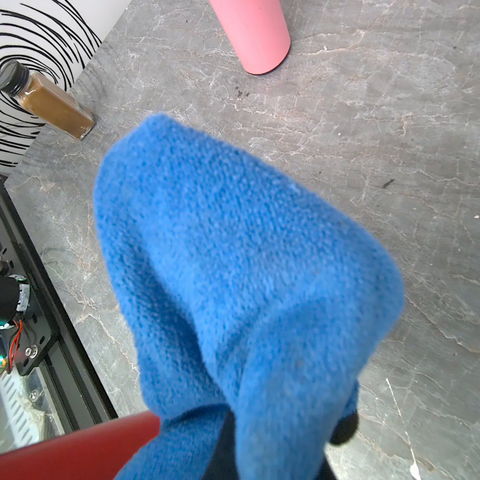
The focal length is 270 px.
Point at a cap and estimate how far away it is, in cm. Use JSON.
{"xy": [14, 74], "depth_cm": 34.3}
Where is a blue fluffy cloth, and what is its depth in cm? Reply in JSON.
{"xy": [257, 285], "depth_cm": 6.1}
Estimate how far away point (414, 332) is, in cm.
20.9
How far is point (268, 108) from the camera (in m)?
0.314
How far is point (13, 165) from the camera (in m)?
0.552
